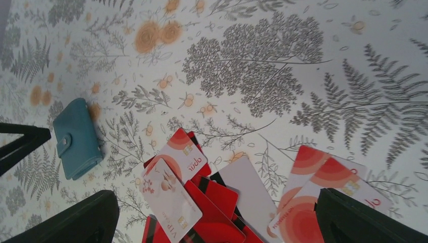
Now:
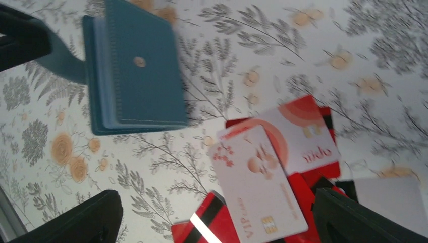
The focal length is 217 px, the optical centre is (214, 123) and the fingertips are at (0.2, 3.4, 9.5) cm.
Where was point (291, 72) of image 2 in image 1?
[168, 118]
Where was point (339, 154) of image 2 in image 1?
[206, 158]
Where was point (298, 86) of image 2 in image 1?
[173, 125]
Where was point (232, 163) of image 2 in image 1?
[153, 190]
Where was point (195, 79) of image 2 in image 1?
[120, 143]
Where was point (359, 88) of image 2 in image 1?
[203, 113]
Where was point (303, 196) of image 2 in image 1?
[195, 194]
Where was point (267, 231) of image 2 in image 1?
[183, 227]
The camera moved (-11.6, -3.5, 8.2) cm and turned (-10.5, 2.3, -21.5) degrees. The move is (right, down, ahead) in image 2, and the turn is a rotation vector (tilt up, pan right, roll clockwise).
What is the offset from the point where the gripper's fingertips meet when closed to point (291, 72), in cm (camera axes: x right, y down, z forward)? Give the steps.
Same point in image 1: (168, 118)
Lens distortion: small
With the camera's turn undone = (168, 118) rotated by (10.5, -2.3, 21.5) degrees = (170, 59)
Shift in x = 170 − 291 = -121 px
Pixels from centre = 170 − 214 = -44 px
Depth = (focal length × move right − pixels from centre × move ahead) / shift = (217 × (-11.6) − (-44) × 8.2) / (-121) = (-2517.2 − (-360.8)) / (-121) = -2156.4 / (-121) = 17.8 cm
Right of the camera = (x − centre x) × depth / focal length = (291 − 214) × 17.8 / 217 = 6.3 cm
Down from the camera = (y − centre y) × depth / focal length = (72 − 123) × 17.8 / 217 = -4.2 cm
From the fingertips = (right, down, depth) − fingertips = (6.3, -4.2, 17.8) − (0.2, 3.4, 9.5) = (6.1, -7.6, 8.3) cm
Between the fingers? no
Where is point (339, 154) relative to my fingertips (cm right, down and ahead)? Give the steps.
Same point in image 1: (206, 158)
Lens distortion: small
With the camera's turn undone = (206, 158) rotated by (10.5, -2.3, 21.5) degrees = (193, 112)
Shift in x = 193 − 339 = -146 px
Pixels from centre = 193 − 214 = -21 px
Depth = (focal length × move right − pixels from centre × move ahead) / shift = (217 × (-11.6) − (-21) × 8.2) / (-146) = (-2517.2 − (-172.2)) / (-146) = -2345 / (-146) = 16.1 cm
Right of the camera = (x − centre x) × depth / focal length = (339 − 214) × 16.1 / 217 = 9.3 cm
Down from the camera = (y − centre y) × depth / focal length = (154 − 123) × 16.1 / 217 = 2.3 cm
From the fingertips = (right, down, depth) − fingertips = (9.3, 2.3, 16.1) − (0.2, 3.4, 9.5) = (9.1, -1.1, 6.6) cm
Between the fingers? no
